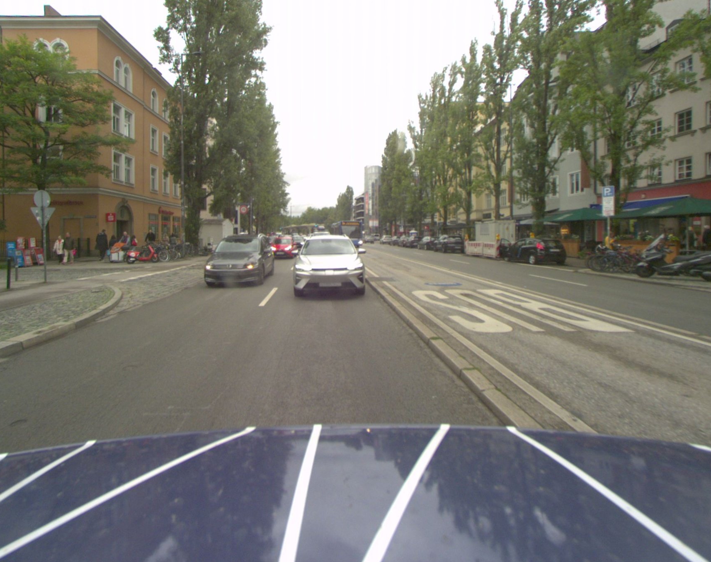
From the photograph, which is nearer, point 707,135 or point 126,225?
point 707,135

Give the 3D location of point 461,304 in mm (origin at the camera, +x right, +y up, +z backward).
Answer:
(2187, -450, -8412)

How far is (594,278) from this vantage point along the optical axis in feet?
51.9

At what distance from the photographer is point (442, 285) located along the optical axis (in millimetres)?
11260

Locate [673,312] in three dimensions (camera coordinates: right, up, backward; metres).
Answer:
(6.59, -0.58, -8.76)

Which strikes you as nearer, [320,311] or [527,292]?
[320,311]

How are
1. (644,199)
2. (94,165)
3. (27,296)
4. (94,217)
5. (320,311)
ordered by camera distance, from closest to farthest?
1. (320,311)
2. (27,296)
3. (94,165)
4. (94,217)
5. (644,199)

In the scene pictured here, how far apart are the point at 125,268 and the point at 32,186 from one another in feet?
45.7

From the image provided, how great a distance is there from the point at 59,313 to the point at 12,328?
1301mm

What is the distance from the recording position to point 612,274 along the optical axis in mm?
15634

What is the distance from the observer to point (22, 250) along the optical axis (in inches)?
717

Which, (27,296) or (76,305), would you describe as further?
(27,296)

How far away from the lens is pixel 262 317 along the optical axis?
777 centimetres

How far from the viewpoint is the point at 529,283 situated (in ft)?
43.3

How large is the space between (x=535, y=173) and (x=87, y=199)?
106 ft

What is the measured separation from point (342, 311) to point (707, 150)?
88.2 feet

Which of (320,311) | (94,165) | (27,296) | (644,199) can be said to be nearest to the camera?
(320,311)

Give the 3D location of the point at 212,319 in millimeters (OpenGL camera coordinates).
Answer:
(-2941, -779, -7562)

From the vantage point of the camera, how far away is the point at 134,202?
2938 cm

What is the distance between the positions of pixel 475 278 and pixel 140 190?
29.0m

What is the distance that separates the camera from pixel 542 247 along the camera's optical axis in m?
20.6

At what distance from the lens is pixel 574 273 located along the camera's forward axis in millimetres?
17425

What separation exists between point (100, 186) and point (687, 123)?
3864cm
